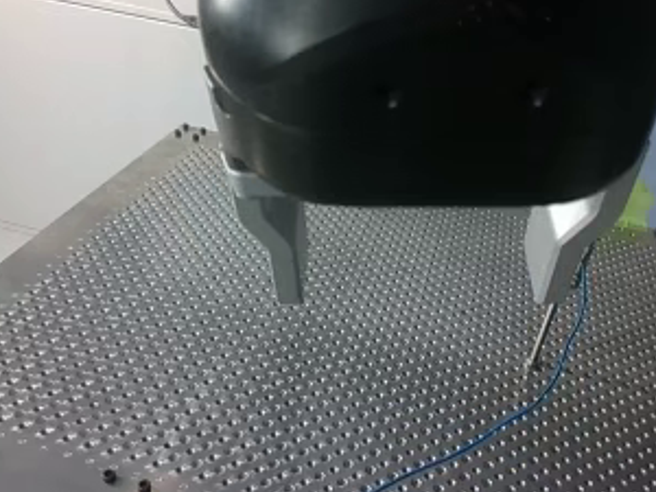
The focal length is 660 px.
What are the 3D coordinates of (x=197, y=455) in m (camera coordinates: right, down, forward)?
(-0.109, 0.176, 0.561)

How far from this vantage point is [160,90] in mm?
1626

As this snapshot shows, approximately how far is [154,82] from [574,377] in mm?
1260

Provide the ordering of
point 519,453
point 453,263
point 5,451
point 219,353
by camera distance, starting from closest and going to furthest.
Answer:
point 5,451, point 519,453, point 219,353, point 453,263

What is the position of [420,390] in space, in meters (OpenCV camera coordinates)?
(0.093, 0.144, 0.654)

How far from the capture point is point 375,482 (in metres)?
0.556

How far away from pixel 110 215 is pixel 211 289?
0.656 ft

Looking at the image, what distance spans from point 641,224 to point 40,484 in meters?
0.893

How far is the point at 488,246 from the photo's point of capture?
0.907m

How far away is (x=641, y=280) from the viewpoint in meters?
0.872

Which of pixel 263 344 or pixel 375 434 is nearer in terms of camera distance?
pixel 375 434

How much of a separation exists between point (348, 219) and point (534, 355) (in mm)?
336

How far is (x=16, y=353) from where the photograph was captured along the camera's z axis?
643mm

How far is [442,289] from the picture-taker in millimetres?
806

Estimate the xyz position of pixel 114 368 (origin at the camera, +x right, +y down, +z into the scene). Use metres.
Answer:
(-0.200, 0.116, 0.638)

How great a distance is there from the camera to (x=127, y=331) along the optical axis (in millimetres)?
685

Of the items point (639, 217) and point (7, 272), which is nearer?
point (7, 272)

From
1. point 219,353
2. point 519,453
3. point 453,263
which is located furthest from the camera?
point 453,263

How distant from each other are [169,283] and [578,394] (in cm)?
45.9

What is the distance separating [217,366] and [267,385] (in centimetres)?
5.5

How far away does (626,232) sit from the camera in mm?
986

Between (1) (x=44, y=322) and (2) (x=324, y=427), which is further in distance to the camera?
(1) (x=44, y=322)

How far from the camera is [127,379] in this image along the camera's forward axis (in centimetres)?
62.8
